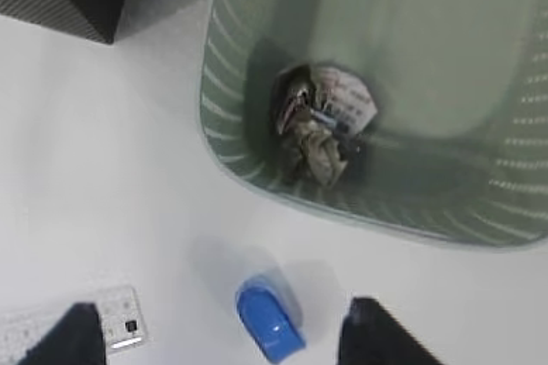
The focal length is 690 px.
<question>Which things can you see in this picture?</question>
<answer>There is a green basket with crumpled pieces in it, a small blue object, part of a white object with a small black square, a dark object in a top corner, and two dark gripper fingers.</answer>
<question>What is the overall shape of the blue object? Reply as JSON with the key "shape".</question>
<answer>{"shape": "elongated with a rounded end"}</answer>
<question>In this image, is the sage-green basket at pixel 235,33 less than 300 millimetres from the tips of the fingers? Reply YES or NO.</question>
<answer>YES</answer>
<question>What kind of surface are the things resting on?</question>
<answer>A plain white surface</answer>
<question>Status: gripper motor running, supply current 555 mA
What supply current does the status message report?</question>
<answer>555 mA</answer>
